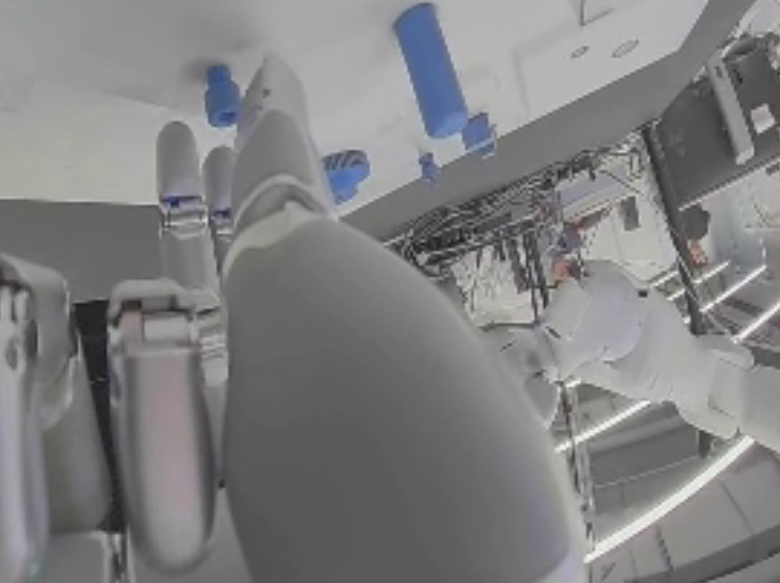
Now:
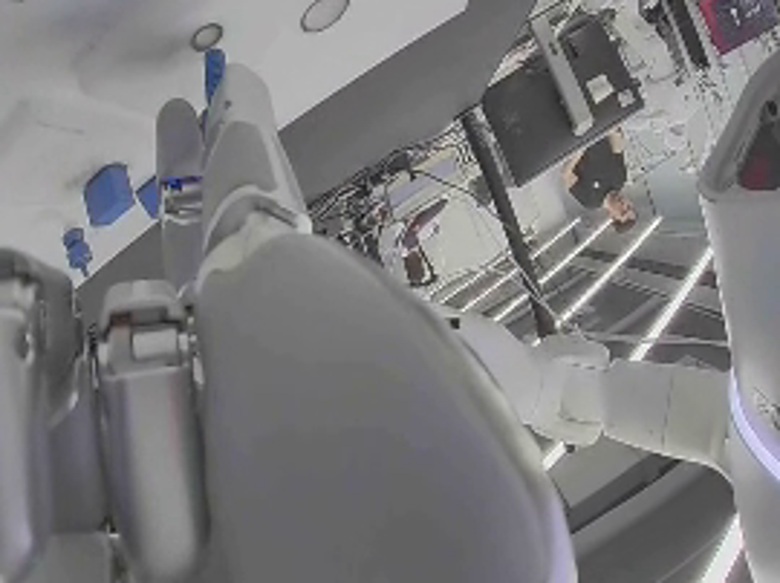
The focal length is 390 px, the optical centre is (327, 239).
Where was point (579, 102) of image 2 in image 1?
[741, 130]
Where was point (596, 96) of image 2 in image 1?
[758, 126]
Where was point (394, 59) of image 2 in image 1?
[625, 76]
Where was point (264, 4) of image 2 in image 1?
[601, 40]
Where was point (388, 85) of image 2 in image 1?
[613, 93]
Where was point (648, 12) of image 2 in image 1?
out of view
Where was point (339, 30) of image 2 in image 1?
[617, 57]
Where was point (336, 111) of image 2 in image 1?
[578, 107]
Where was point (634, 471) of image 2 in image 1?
[744, 543]
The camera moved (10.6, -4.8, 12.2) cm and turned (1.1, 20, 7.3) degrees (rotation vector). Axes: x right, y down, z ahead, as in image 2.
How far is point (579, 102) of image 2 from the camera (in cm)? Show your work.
Match in image 1: (741, 130)
Lens distortion: too large to triangulate
Depth ≈ 112.4 cm
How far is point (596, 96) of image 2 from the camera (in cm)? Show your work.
Match in image 1: (758, 126)
Lens distortion: too large to triangulate
Depth ≈ 116.2 cm
